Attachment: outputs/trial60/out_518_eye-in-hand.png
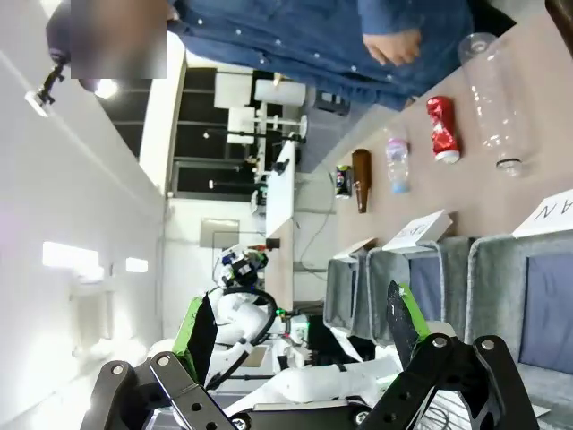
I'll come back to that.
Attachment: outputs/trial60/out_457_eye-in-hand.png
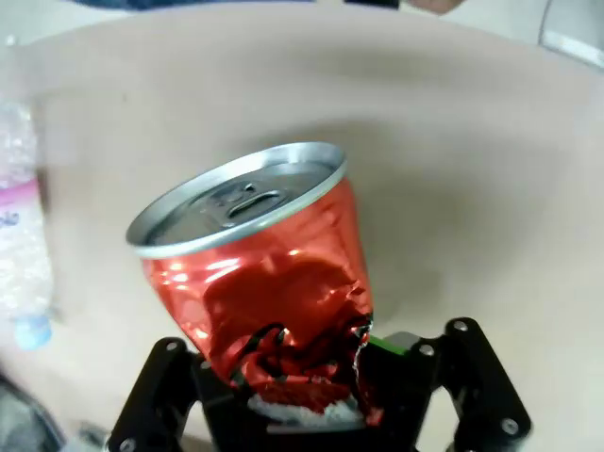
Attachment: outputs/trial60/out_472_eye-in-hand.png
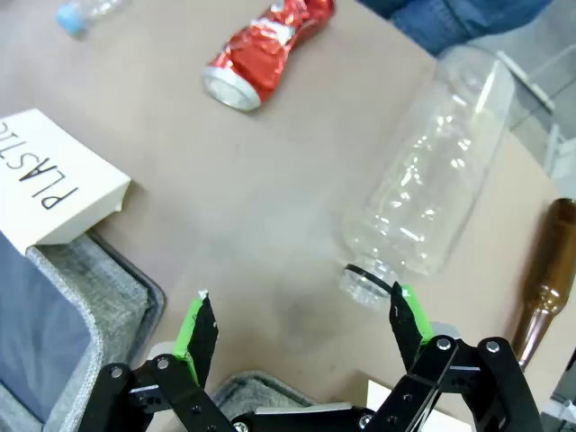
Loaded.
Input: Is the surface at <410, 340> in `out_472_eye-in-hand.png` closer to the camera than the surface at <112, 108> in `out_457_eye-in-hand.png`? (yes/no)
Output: yes
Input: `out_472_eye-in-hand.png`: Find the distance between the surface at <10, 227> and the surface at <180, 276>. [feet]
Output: 0.4 feet
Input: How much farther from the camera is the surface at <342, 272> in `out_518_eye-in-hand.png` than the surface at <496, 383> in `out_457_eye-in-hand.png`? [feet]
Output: 3.2 feet
